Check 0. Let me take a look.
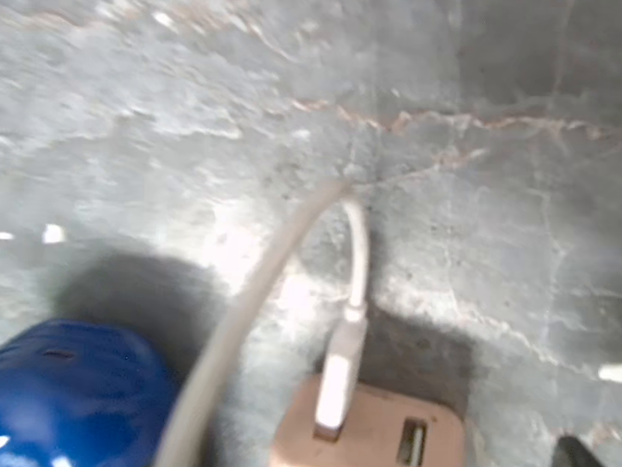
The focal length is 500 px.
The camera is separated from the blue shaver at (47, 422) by twelve centimetres.
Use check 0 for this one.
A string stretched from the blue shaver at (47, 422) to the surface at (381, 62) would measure ten centimetres.
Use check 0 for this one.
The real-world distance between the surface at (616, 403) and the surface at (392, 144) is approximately seven centimetres.
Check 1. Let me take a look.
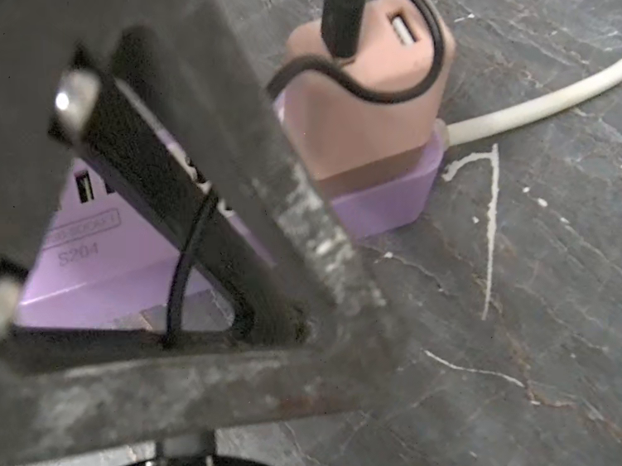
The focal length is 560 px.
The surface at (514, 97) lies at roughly twenty-six centimetres from the camera.
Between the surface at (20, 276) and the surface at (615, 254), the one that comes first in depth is the surface at (20, 276).
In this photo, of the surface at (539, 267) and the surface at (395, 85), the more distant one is the surface at (539, 267).
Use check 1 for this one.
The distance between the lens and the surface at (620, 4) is twenty-eight centimetres.
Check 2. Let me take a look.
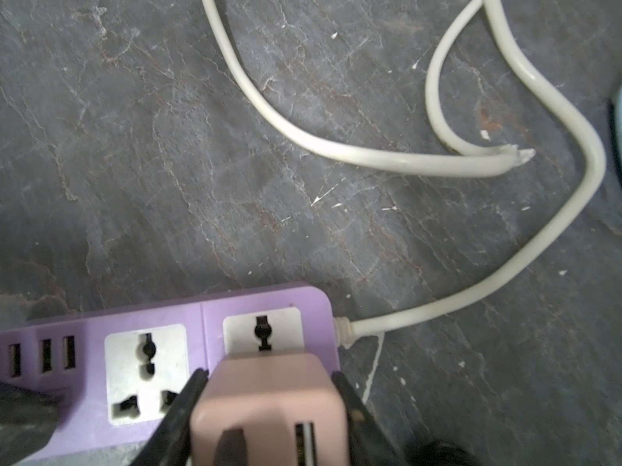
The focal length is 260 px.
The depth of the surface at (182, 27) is fifteen centimetres.
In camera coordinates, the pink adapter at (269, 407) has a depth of seven centimetres.
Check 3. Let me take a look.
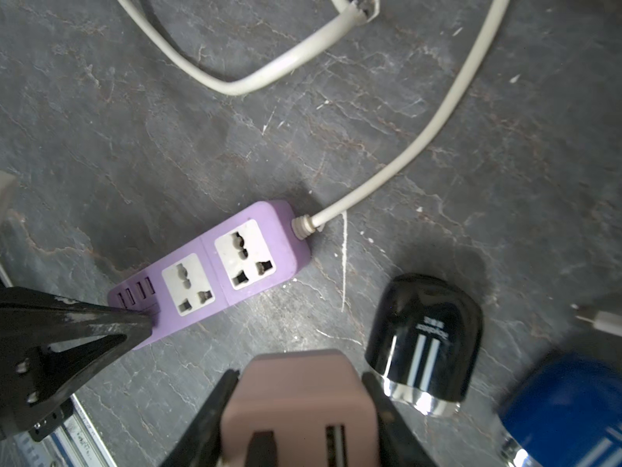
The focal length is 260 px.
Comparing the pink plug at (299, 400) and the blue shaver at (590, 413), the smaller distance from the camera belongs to the pink plug.
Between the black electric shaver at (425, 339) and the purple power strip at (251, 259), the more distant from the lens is the purple power strip.
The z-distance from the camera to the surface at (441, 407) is fourteen centimetres.
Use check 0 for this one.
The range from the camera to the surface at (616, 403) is eleven centimetres.
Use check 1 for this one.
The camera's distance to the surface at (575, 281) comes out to twenty-two centimetres.
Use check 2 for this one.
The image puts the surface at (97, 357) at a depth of nine centimetres.
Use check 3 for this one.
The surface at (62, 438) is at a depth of twenty-eight centimetres.
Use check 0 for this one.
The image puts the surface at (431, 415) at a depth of twelve centimetres.
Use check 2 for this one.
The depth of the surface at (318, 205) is fifteen centimetres.
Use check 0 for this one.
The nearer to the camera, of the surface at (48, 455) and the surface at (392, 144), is the surface at (392, 144).
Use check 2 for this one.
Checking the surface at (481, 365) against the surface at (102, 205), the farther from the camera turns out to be the surface at (481, 365).
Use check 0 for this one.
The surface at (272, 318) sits thirteen centimetres from the camera.
